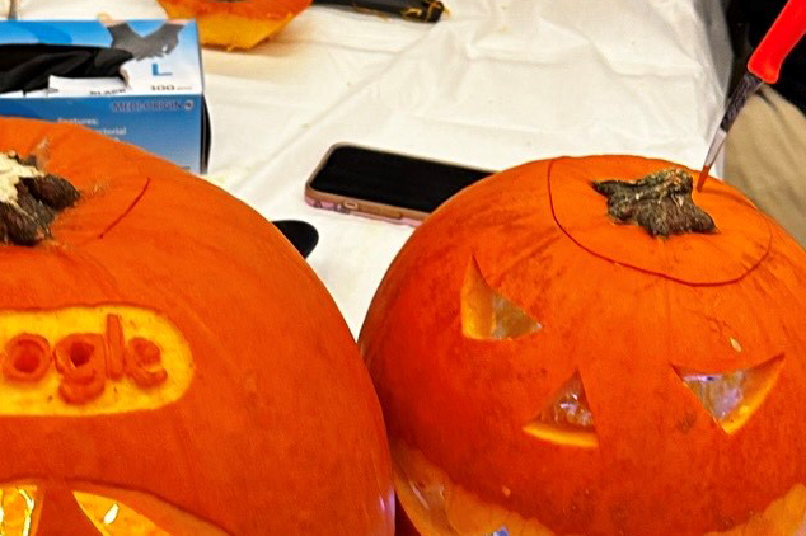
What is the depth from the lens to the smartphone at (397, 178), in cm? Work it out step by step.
Opposite edges: (331, 147), (488, 176)
True span parallel to the image plane ≈ 12.7 cm
Span in pixels = √((488 − 331)² + (176 − 147)²) = 160 px
Focal length ≈ 1490 px
Depth = focal length × true span / span in pixels = 1490 × 12.7 / 160 = 118.3 cm
